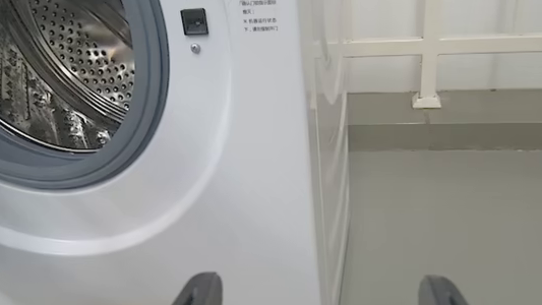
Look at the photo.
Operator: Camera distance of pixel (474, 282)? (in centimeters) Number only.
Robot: 73.3
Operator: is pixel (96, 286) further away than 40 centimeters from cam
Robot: Yes
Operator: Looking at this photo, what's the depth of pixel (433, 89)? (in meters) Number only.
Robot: 1.158
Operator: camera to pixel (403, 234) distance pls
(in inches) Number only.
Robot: 34.2
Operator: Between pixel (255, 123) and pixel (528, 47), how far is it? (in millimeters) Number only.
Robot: 929
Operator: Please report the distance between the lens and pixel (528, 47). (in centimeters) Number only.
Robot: 112.5
